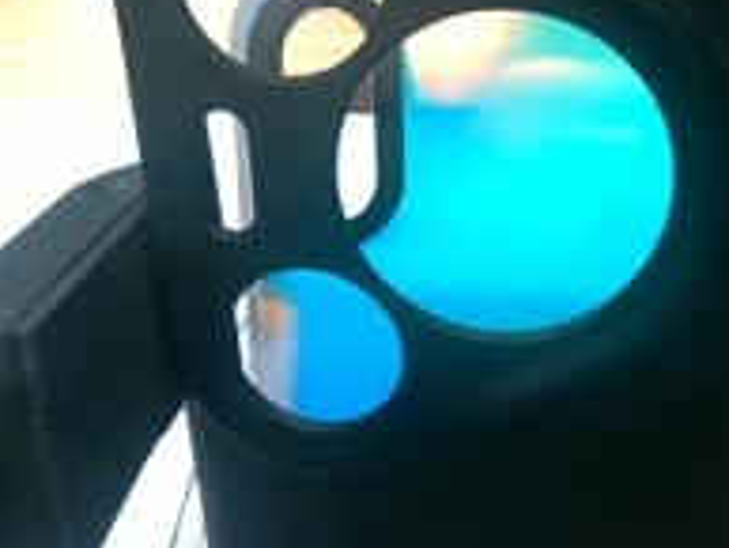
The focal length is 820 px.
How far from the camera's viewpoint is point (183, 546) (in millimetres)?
180

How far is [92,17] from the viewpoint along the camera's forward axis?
30.9cm

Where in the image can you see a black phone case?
(610,236)

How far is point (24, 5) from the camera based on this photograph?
320mm

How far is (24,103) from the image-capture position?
25.9 cm
